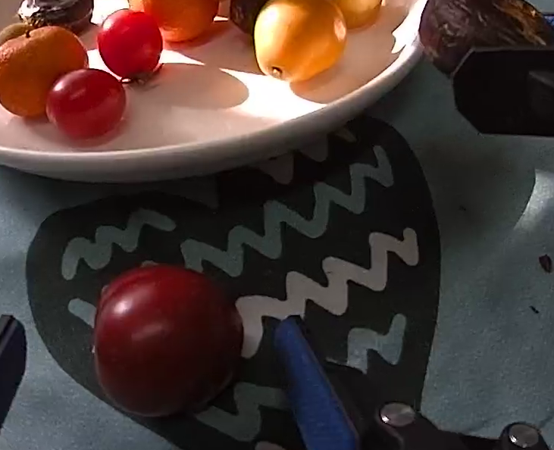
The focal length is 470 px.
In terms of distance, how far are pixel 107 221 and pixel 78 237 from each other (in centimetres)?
1.2

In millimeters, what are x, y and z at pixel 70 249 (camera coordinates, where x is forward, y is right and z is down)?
(146, -69, 9)

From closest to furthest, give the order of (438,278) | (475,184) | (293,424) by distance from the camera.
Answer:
(293,424) < (438,278) < (475,184)

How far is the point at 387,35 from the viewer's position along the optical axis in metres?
0.203

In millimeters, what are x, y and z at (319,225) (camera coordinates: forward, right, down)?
(158, 15, 0)

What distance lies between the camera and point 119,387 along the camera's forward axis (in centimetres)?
9.9

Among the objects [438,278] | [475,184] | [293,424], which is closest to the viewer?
[293,424]

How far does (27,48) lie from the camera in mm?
160

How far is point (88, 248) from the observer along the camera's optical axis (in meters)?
0.146

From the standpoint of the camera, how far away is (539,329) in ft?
0.438

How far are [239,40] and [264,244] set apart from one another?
0.371 ft

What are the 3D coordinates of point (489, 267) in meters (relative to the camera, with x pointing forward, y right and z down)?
(0.148, 0.074, 0.015)

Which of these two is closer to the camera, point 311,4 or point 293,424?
point 293,424

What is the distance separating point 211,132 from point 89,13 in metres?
0.121

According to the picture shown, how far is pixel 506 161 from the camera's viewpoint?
6.82 inches

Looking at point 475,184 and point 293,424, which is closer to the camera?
point 293,424

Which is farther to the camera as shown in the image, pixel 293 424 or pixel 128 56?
pixel 128 56

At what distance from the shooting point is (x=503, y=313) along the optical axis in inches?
5.43

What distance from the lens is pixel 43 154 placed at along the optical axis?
0.125 meters

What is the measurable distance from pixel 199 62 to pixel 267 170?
0.233 feet

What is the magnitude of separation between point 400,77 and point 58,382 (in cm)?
14.8

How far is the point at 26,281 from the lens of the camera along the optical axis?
140 millimetres
